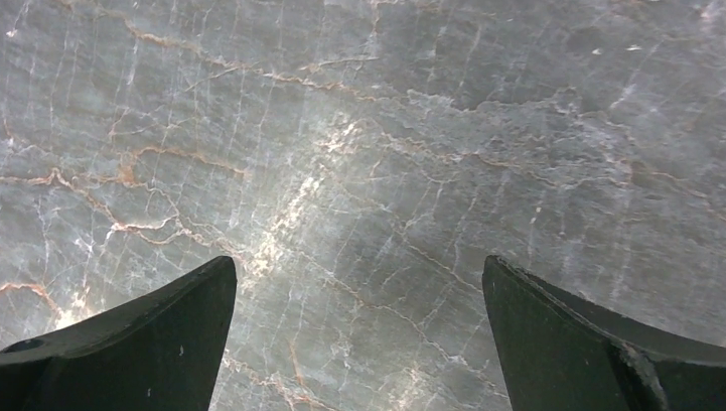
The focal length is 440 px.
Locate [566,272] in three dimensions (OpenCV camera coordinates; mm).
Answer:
(84, 28, 179)

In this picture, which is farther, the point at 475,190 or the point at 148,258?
the point at 148,258

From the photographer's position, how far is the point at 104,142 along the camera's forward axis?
22.8 cm

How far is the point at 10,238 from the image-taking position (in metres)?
0.245

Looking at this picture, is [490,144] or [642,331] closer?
[642,331]

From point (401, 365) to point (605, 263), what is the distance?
0.319 feet

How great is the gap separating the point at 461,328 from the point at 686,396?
0.450 ft

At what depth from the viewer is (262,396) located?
0.213 metres

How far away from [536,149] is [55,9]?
0.254 meters

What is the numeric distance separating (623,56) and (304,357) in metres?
0.189

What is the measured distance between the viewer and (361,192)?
0.649 ft

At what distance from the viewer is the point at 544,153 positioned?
18.0 centimetres

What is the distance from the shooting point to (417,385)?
19.5 cm

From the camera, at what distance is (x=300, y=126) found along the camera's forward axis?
203 millimetres

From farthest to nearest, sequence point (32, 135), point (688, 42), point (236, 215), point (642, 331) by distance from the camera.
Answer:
point (32, 135)
point (236, 215)
point (688, 42)
point (642, 331)

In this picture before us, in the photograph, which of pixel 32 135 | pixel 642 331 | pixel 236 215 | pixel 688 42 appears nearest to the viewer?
pixel 642 331

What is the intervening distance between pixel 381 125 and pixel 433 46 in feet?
0.131

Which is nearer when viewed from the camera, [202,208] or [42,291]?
[202,208]

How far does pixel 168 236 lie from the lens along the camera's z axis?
22.1 cm

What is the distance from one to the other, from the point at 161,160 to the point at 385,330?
14.0 cm

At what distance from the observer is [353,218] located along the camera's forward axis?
199 mm

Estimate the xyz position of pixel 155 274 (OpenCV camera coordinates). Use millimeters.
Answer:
(-108, 36, 224)

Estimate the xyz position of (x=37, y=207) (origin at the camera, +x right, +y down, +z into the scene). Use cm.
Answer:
(-18.1, 0.1, 24.0)
